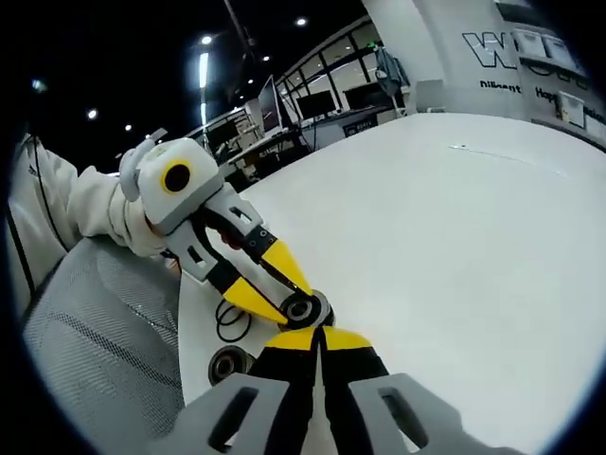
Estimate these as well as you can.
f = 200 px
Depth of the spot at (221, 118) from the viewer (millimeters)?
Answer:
4475 millimeters from the camera.
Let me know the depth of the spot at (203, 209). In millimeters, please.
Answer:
Its depth is about 166 millimeters.
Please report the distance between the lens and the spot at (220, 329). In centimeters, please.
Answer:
Roughly 17.1 centimeters.
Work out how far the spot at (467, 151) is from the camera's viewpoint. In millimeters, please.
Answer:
I'd say 285 millimeters.
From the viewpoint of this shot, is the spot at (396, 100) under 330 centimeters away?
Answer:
yes
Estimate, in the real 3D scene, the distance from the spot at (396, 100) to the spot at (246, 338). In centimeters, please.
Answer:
Approximately 268.3 centimeters.
